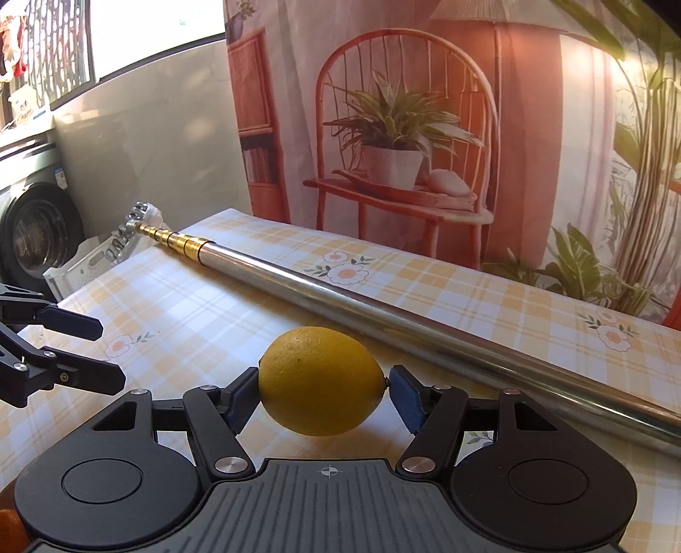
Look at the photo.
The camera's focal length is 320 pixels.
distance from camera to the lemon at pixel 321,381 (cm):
11.7
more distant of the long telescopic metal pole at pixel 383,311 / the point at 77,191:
point at 77,191
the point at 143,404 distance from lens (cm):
7.6
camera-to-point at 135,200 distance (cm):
111.2
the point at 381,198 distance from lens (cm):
65.8
